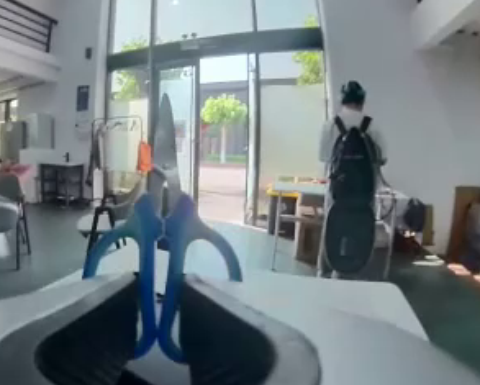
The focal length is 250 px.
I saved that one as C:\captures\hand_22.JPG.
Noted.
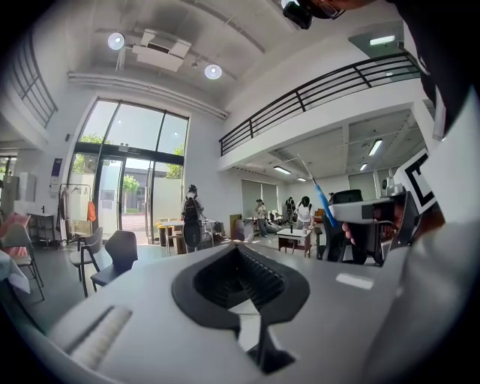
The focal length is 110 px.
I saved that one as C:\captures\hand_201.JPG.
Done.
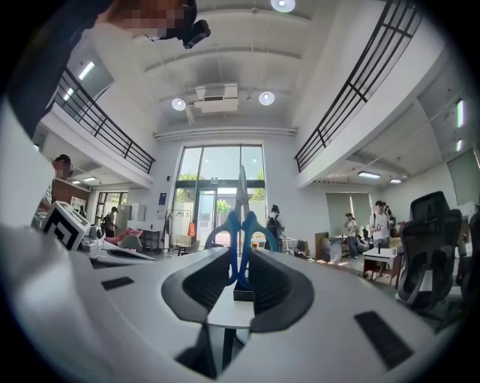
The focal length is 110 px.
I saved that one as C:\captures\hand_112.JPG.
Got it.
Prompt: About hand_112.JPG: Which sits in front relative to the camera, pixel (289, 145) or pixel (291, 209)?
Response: Pixel (291, 209)

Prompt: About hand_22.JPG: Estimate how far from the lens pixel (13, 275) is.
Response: Approximately 1.65 meters

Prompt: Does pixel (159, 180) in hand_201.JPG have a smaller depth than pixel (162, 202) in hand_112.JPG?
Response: Yep

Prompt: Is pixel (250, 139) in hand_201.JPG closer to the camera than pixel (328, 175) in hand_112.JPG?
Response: Yep

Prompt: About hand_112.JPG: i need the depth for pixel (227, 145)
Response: Approximately 4.85 meters

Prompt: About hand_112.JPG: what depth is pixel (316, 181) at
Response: Approximately 4.02 meters

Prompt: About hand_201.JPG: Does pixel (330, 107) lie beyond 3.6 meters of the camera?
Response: Nope

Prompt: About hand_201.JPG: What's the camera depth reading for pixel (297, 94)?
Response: Approximately 2.13 meters

